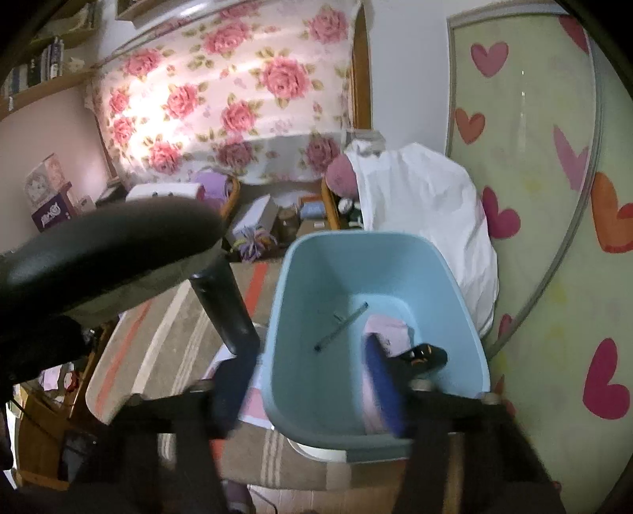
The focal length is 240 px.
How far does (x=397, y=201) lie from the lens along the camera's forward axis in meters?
0.715

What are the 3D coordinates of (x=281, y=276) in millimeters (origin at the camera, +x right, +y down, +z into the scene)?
(-43, 3, 344)

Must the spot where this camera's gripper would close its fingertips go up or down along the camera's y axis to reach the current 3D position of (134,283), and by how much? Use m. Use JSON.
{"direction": "up", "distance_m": 0.033}

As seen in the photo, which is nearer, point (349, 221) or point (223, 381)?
point (223, 381)

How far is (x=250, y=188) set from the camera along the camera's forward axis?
1103 millimetres

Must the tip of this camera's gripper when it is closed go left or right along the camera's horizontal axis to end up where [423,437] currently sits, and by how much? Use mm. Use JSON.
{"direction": "right", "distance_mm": 30}

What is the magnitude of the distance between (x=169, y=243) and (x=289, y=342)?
272 millimetres

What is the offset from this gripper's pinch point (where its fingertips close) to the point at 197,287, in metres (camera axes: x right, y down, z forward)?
(-0.158, -0.018, 0.177)

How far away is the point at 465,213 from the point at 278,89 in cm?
87.0

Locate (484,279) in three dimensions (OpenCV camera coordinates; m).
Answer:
(0.540, 0.018, 0.625)

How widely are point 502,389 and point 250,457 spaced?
2.839 feet

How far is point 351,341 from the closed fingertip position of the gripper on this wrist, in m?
0.311

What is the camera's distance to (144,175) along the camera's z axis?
1.005m

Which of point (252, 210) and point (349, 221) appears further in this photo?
point (252, 210)

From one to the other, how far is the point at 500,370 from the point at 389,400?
3.067ft

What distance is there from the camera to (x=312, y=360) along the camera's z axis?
1.311 ft

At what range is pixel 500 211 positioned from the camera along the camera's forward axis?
63.1 centimetres

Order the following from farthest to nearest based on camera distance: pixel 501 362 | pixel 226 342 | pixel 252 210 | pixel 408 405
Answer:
pixel 252 210, pixel 501 362, pixel 226 342, pixel 408 405

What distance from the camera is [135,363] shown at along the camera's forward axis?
15.78 inches

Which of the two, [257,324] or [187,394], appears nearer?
[187,394]

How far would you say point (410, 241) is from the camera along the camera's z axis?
0.404m

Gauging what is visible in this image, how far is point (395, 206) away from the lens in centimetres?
71.5

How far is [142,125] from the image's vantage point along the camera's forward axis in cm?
83.8

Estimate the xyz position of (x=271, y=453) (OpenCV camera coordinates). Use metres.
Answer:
(-0.062, 0.270, 0.289)

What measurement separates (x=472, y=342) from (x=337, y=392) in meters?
0.219

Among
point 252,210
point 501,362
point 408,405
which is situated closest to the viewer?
point 408,405

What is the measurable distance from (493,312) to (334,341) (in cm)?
63.2
